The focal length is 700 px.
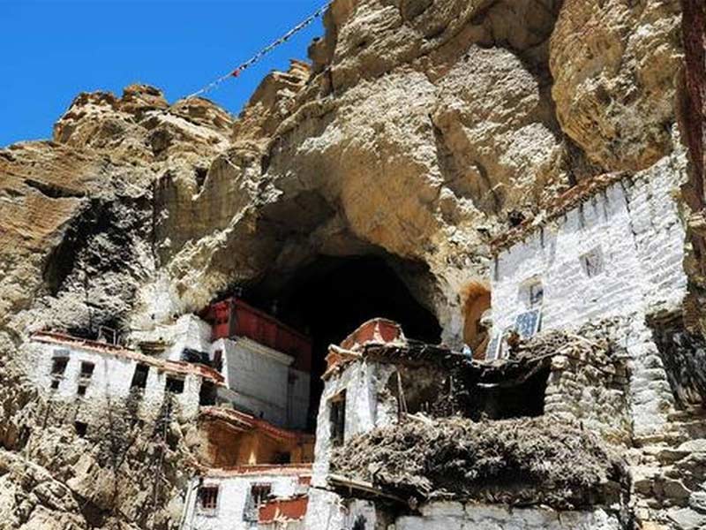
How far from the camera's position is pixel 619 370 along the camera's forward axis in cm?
1553

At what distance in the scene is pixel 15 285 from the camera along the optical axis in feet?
106

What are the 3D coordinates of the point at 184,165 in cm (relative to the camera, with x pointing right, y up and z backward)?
(-922, 545, -3866)

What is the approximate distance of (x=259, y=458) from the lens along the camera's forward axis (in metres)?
31.2

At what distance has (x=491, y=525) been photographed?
12805 millimetres

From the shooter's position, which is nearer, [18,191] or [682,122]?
[682,122]

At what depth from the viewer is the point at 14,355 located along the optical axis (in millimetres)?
30500

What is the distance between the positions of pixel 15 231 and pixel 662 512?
1196 inches

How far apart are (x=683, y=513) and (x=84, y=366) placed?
25.7 m

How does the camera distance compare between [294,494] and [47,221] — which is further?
[47,221]

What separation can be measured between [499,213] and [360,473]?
13984 millimetres

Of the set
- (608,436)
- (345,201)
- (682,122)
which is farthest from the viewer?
(345,201)

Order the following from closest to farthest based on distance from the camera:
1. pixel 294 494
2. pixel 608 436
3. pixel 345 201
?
1. pixel 608 436
2. pixel 294 494
3. pixel 345 201

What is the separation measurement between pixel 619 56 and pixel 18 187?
28655 millimetres

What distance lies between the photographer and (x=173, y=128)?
43.6 metres

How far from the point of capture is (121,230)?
122ft

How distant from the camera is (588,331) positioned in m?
16.8

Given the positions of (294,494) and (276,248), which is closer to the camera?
(294,494)

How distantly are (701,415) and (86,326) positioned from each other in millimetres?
28496

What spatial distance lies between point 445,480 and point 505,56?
19.8 meters

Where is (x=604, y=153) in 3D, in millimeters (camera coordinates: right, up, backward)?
(7437, 3295, -20797)

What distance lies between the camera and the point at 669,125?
18281mm

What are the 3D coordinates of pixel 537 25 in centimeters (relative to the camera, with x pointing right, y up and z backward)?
(739, 962, -2828)
